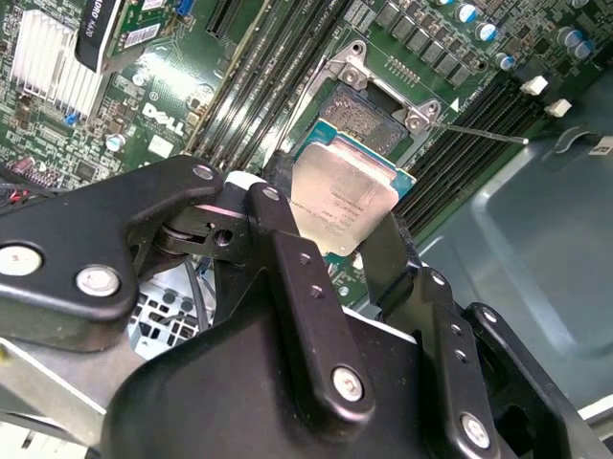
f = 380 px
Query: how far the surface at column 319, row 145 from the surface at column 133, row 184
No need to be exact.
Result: 7 centimeters
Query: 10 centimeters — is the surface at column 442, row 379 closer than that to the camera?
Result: yes
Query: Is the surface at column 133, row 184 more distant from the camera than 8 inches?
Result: no
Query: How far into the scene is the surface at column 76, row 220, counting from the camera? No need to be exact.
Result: 7 centimeters
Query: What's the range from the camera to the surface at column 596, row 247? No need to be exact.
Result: 17 centimeters
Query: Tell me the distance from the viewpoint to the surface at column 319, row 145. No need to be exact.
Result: 14 centimeters
